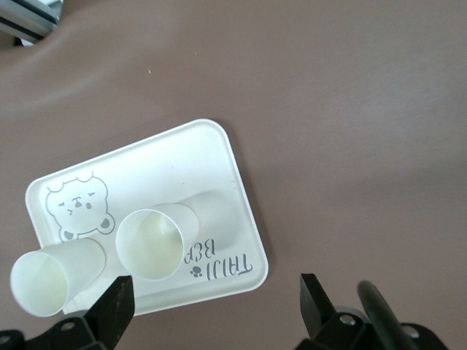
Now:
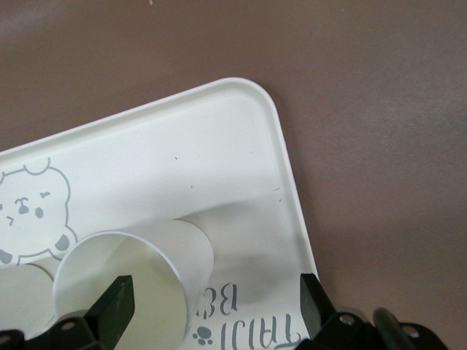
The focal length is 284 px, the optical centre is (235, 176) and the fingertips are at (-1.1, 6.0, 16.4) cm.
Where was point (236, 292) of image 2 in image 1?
[213, 243]
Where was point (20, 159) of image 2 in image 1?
[73, 173]
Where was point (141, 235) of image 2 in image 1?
[155, 215]
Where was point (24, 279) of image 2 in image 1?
[82, 248]
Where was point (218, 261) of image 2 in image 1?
[201, 226]
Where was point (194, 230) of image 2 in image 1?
[186, 208]
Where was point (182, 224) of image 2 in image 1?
[178, 206]
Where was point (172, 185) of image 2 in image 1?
[171, 183]
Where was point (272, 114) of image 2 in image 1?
[225, 139]
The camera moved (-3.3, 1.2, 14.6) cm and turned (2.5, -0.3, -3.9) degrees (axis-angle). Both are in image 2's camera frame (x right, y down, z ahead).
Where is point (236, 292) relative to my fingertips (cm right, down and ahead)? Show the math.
Same point in image 1: (213, 243)
Lens distortion: small
Without the rotation = (213, 243) rotated by (-2.5, 0.3, 3.9) degrees = (209, 255)
Disparity in y = 255 - 292 = -37 px
Pixels from centre = 255 - 176 = 79 px
Depth = (focal length * move down - pixels from centre * move ahead) / disparity = (284 * 1.2 - 79 * 14.6) / (-37) = (340.8 - 1153.4) / (-37) = -812.6 / (-37) = 22.0 cm
Right of the camera = (x - centre x) * depth / focal length = (236 - 235) * 22.0 / 284 = 0.1 cm
Down from the camera = (y - centre y) * depth / focal length = (292 - 176) * 22.0 / 284 = 9.0 cm
Offset = (right, down, depth) - fingertips = (0.1, 9.0, 22.0) - (-1.1, 6.0, 16.4) = (1.2, 3.0, 5.6) cm
Would closing now pinch that exact spot? no
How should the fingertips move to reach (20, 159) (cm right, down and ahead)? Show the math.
Same point in image 1: (73, 173)
Lens distortion: small
Without the rotation = (73, 173) rotated by (-2.5, 0.3, 3.9) degrees = (75, 174)
Disparity in x = 75 - 20 = 55 px
Pixels from centre = 75 - 235 = -160 px
Depth = (focal length * move right - pixels from centre * move ahead) / disparity = (284 * (-3.3) - (-160) * 14.6) / 55 = (-937.2 - (-2336)) / 55 = 1398.8 / 55 = 25.4 cm
Right of the camera: about -19.5 cm
Down from the camera: about -1.5 cm
Offset = (right, down, depth) - fingertips = (-19.5, -1.5, 25.4) - (-1.1, 6.0, 16.4) = (-18.4, -7.5, 9.0) cm
Would closing now pinch that exact spot? no
